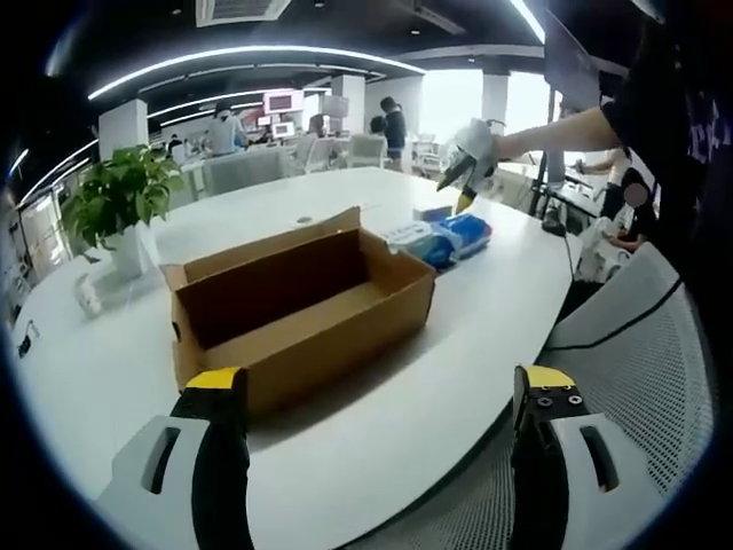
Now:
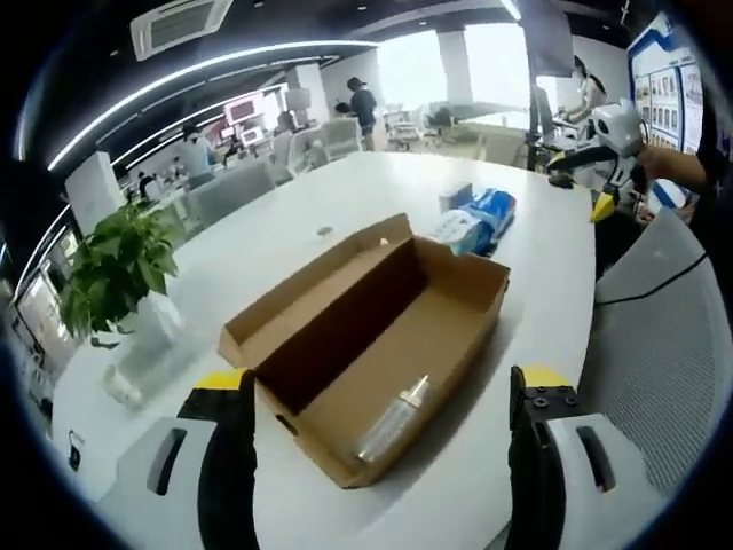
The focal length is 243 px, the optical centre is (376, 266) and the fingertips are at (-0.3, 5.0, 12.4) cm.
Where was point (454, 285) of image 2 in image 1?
[388, 283]
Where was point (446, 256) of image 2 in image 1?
[383, 252]
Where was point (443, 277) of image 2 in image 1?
[381, 274]
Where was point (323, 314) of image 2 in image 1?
[253, 265]
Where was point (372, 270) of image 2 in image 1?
[308, 245]
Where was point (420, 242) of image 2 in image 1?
[364, 235]
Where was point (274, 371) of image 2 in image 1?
[196, 298]
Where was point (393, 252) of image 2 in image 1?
[334, 236]
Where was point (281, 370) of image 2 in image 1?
[203, 300]
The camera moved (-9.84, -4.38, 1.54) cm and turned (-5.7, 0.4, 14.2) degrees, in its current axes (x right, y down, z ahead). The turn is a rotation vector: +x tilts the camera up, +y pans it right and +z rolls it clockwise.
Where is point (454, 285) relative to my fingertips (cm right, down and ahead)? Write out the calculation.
In image 1: (388, 283)
Lens distortion: small
With the camera's turn undone = (388, 283) rotated by (5.7, -0.4, -14.2) degrees = (387, 256)
Disparity in x = 387 - 454 = -67 px
Pixels from centre = 387 - 376 = 11 px
Depth = (focal length * move right - pixels from centre * move ahead) / disparity = (243 * (-9.84) - 11 * 1.54) / (-67) = (-2391.12 - 16.94) / (-67) = -2408.06 / (-67) = 35.9 cm
Right of the camera ≈ 11.9 cm
Down from the camera ≈ 3.0 cm
Offset = (right, down, depth) - fingertips = (11.9, 3.0, 35.9) - (-0.3, 5.0, 12.4) = (12.2, -2.0, 23.5) cm
Between the fingers? no
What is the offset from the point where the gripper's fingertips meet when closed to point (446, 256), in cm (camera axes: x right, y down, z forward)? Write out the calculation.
In image 1: (383, 252)
Lens distortion: small
With the camera's turn undone = (383, 252) rotated by (5.7, -0.4, -14.2) degrees = (375, 227)
Disparity in x = 375 - 446 = -71 px
Pixels from centre = 375 - 376 = -1 px
Depth = (focal length * move right - pixels from centre * move ahead) / disparity = (243 * (-9.84) - (-1) * 1.54) / (-71) = (-2391.12 - (-1.54)) / (-71) = -2389.58 / (-71) = 33.7 cm
Right of the camera ≈ 9.9 cm
Down from the camera ≈ -1.4 cm
Offset = (right, down, depth) - fingertips = (9.9, -1.4, 33.7) - (-0.3, 5.0, 12.4) = (10.2, -6.4, 21.3) cm
Between the fingers? no
